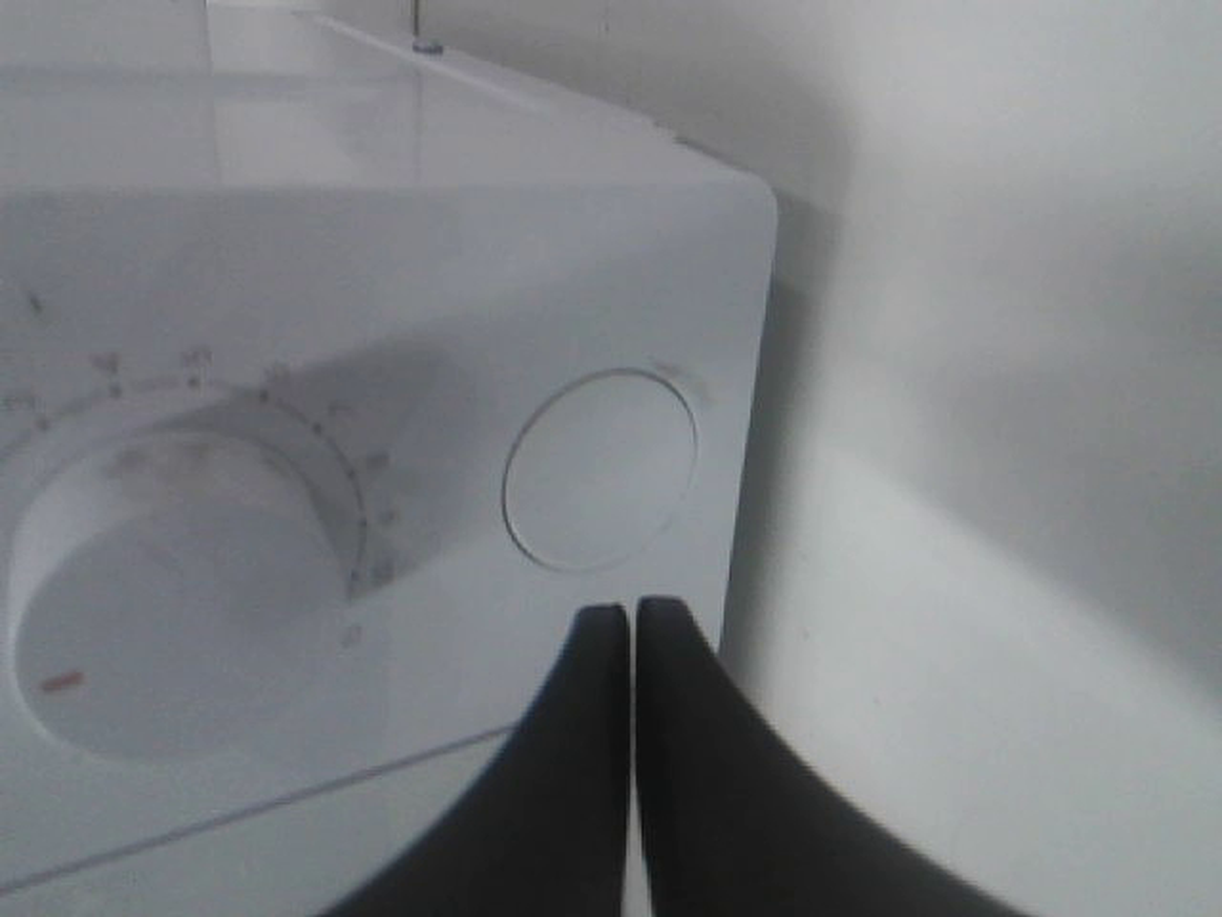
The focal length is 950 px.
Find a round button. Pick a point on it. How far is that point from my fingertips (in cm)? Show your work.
Where the fingertips would meet: at (612, 672), depth ≈ 12.0 cm
Round button: at (600, 470), depth ≈ 15.3 cm
Forward = object depth - fingertip depth = 15.3 - 12.0 = 3.3 cm
Right of the fingertips ≈ -0.2 cm
Down from the fingertips ≈ -2.4 cm
Total distance = √(forward² + right² + down²) = √(3.3² + (-0.2)² + (-2.4)²) = 4.1 cm
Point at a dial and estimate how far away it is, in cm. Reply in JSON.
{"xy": [172, 574], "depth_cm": 10.8}
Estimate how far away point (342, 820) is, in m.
0.156
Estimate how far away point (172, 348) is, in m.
0.116
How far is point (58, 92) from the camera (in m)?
0.154
